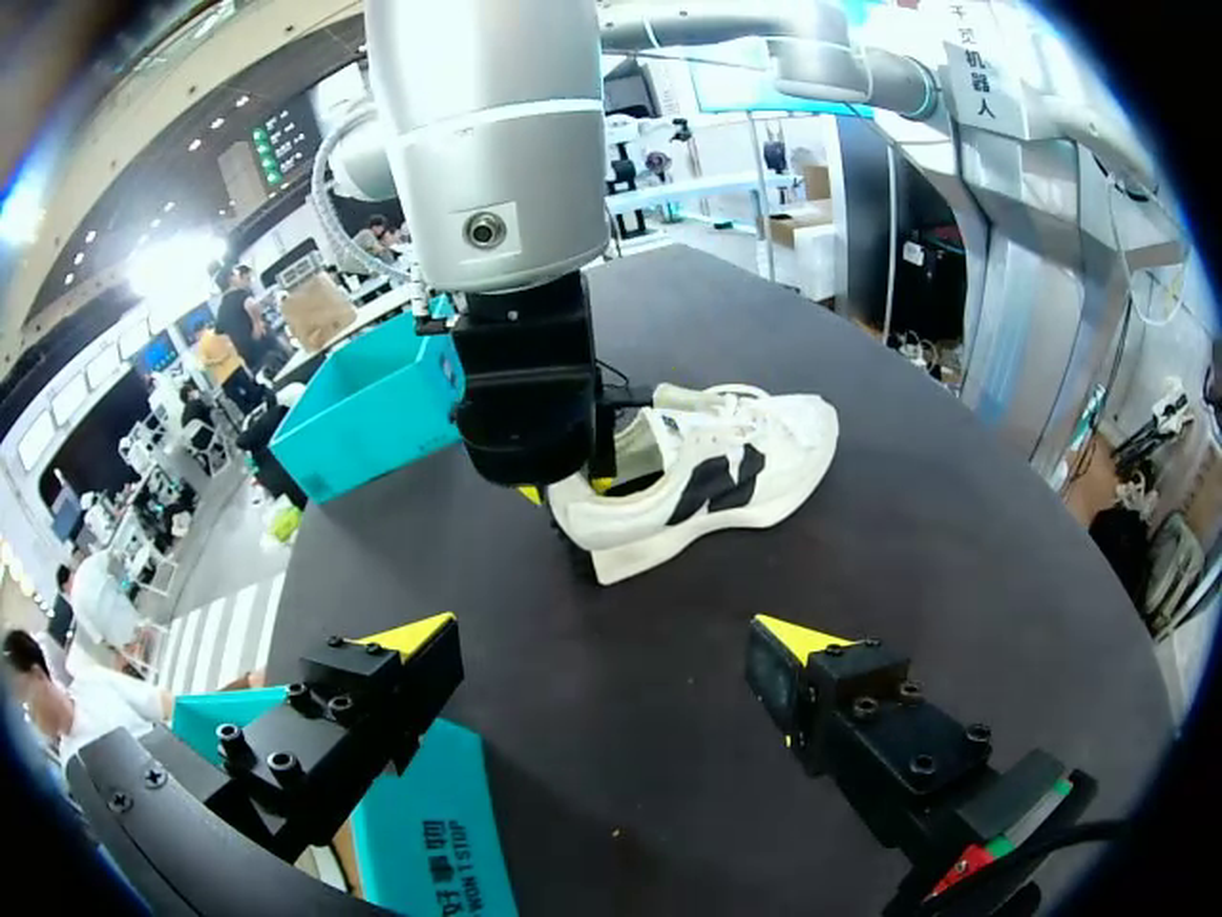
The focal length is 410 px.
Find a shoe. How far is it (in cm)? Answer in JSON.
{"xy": [728, 457], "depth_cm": 30.6}
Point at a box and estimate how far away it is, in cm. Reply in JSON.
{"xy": [316, 310], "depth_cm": 166.2}
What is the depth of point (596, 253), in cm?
16.2
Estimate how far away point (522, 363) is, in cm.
19.7
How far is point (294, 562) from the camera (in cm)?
46.8
